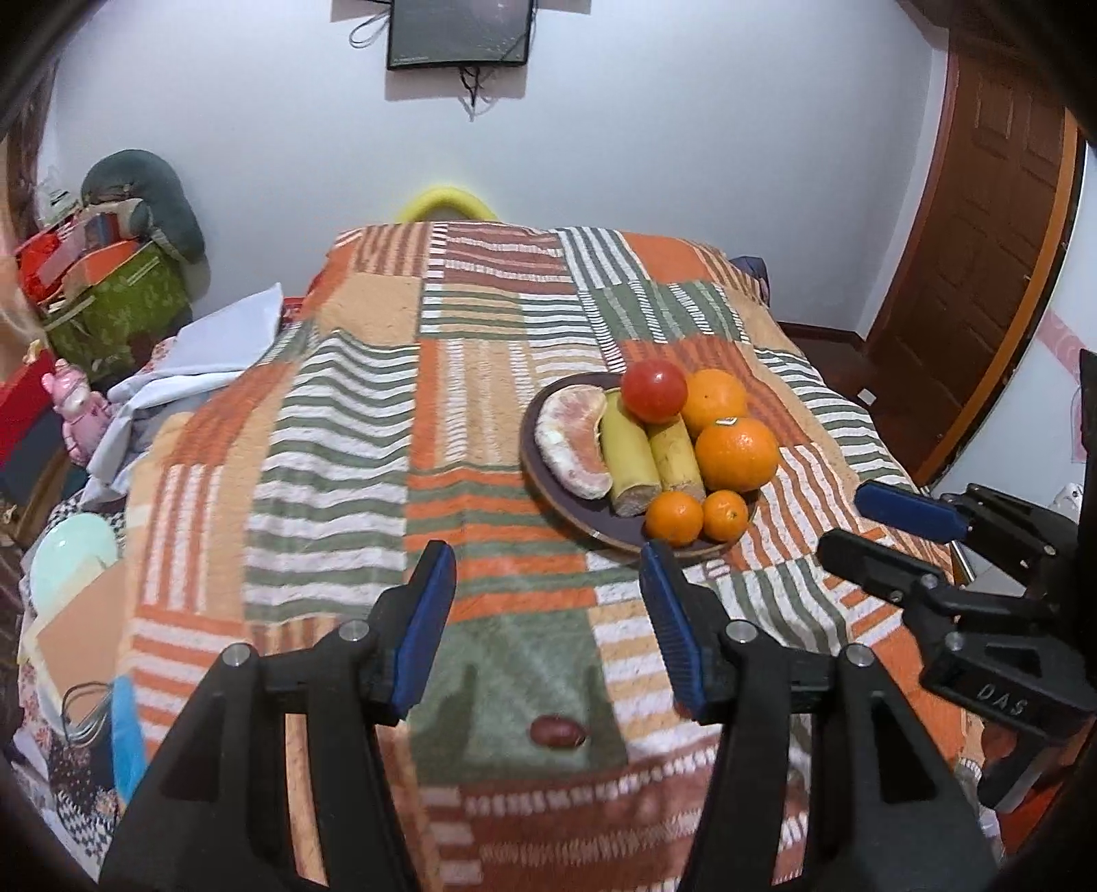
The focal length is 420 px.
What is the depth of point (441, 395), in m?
0.353
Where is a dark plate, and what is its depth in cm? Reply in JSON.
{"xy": [592, 515], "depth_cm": 27.4}
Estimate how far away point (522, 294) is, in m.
0.509
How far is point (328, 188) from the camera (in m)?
0.994
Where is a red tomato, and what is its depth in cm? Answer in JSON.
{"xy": [653, 385], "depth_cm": 28.9}
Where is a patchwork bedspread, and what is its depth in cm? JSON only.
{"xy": [280, 506], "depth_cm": 24.3}
